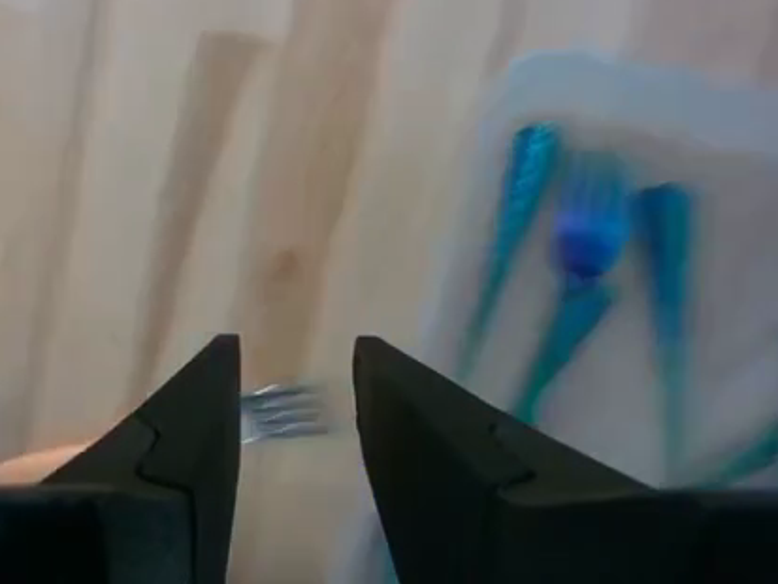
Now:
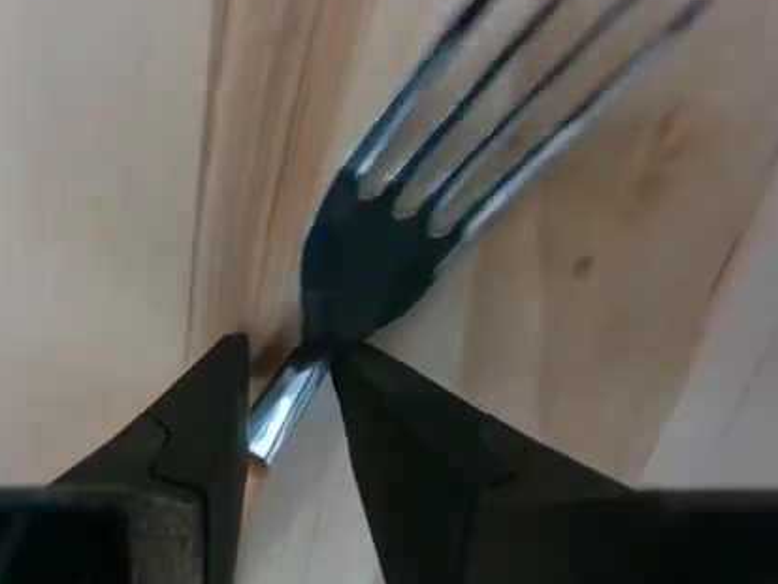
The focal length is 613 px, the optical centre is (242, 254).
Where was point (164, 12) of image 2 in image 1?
[141, 199]
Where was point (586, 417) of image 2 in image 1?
[259, 351]
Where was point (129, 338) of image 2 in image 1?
[116, 298]
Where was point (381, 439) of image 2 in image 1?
on the gripper
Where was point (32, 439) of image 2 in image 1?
[77, 335]
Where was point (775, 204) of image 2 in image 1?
[304, 278]
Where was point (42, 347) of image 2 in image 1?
[88, 298]
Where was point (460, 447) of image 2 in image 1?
on the gripper
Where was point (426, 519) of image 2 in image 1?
on the gripper
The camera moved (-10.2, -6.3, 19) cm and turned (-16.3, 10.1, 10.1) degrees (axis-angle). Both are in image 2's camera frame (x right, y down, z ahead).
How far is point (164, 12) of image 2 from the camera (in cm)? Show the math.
In image 1: (141, 199)
Lens distortion: small
Corrected for the turn = (141, 199) rotated by (16.3, -10.1, -10.1) degrees = (-12, 38)
Disparity in x = -12 - 164 = -176 px
Pixels from centre = -12 - 242 = -254 px
Depth = (focal length × move right - pixels from centre × move ahead) / disparity = (613 × (-10.2) - (-254) × 19) / (-176) = (-6252.6 - (-4826)) / (-176) = -1426.6 / (-176) = 8.1 cm
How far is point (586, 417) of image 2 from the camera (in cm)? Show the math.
In image 1: (259, 351)
Lens distortion: small
Corrected for the turn = (259, 351) rotated by (16.3, -10.1, -10.1) degrees = (152, 181)
Disparity in x = 152 - 586 = -434 px
Pixels from centre = 152 - 242 = -90 px
Depth = (focal length × move right - pixels from centre × move ahead) / disparity = (613 × (-10.2) - (-90) × 19) / (-434) = (-6252.6 - (-1710)) / (-434) = -4542.6 / (-434) = 10.5 cm
